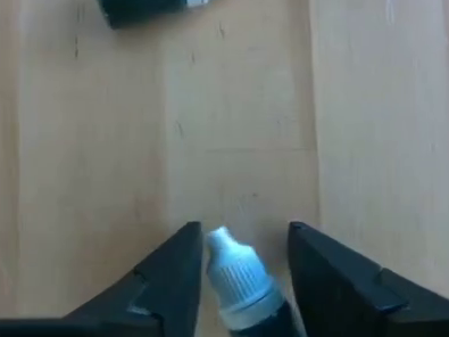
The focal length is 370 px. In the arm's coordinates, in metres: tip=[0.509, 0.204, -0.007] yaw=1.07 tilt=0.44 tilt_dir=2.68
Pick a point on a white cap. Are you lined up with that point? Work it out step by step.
White cap: at (250, 298)
Going straight down, the gripper lands at: (253, 243)
Gap right in the picture ~ -0.003 m
Gap up in the picture ~ -0.012 m
Picture right, in the arm's axes = (cos(yaw), sin(yaw)) = (cos(1.07), sin(1.07)) = (0.480, 0.877)
Picture up, in the arm's axes = (-sin(yaw), cos(yaw)) = (-0.877, 0.480)
Move = gap right * picture right + gap up * picture up = -0.003 * (0.480, 0.877) + (-0.012) * (-0.877, 0.480) = (0.009, -0.008) m
New position = tip + move = (0.509, 0.204) + (0.009, -0.008) = (0.518, 0.196) m
Distance to move = sqrt(0.009**2 + (-0.008)**2) = 0.012 m
Lined up (within 0.02 m)? 0.012 < 0.02, so yes
